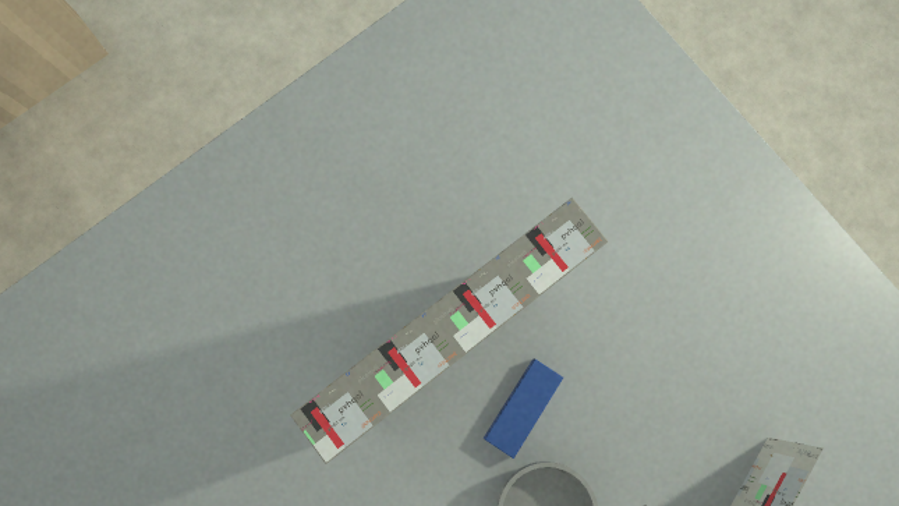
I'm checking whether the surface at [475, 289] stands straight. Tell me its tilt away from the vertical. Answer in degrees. 90
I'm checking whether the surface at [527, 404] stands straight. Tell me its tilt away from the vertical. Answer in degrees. 90
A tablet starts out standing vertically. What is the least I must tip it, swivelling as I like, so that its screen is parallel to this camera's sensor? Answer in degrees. 80
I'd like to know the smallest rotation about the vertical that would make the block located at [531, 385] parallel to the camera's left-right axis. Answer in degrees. 57
